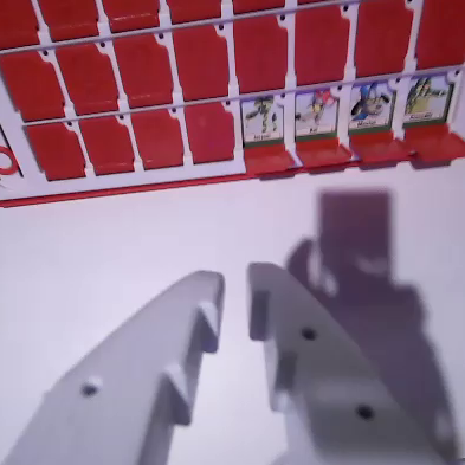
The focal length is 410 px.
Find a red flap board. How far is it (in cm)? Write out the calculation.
Position in the image: (57, 148)
Edges: (50, 124), (63, 178)
Apparent span = sqrt((63 - 50)^2 + (178 - 124)^2) = 56 px
Actual span ≈ 3.4 cm
Depth = focal length * actual span / apparent span = 410 * 3.4 / 56 = 24.9 cm
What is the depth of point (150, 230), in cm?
26.9
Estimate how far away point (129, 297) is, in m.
0.263
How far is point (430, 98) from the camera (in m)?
0.233
